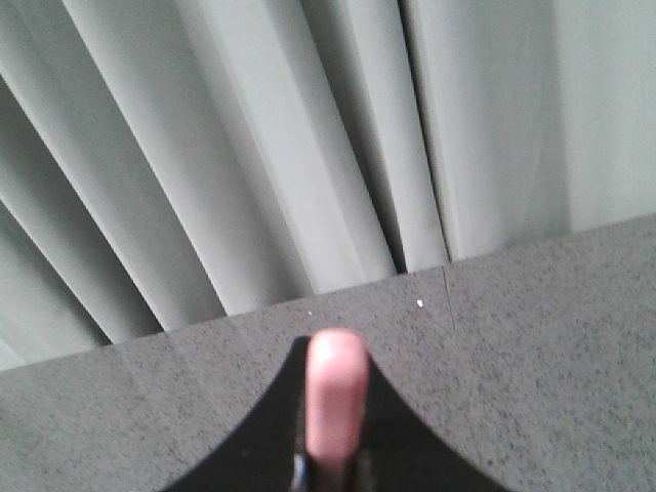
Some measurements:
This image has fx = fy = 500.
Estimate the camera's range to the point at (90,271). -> Roughly 545 mm.
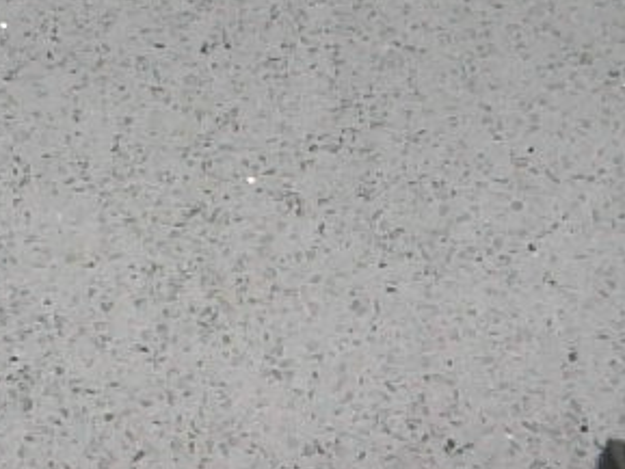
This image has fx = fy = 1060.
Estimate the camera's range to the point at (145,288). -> Roughly 284 mm.
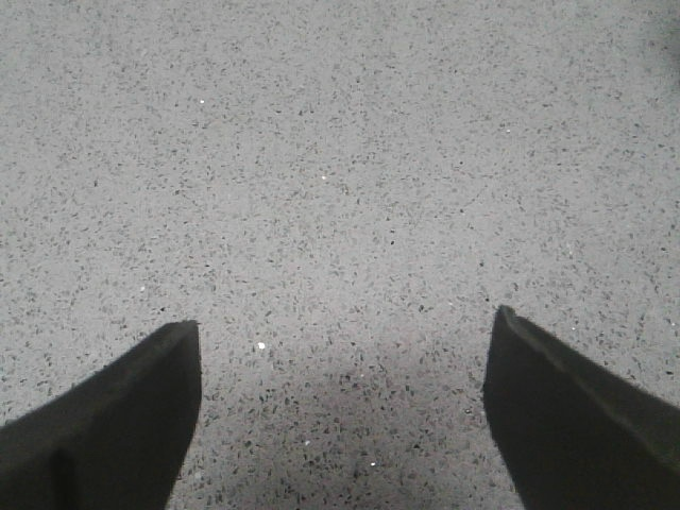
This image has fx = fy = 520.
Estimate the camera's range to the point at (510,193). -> Roughly 292 mm.
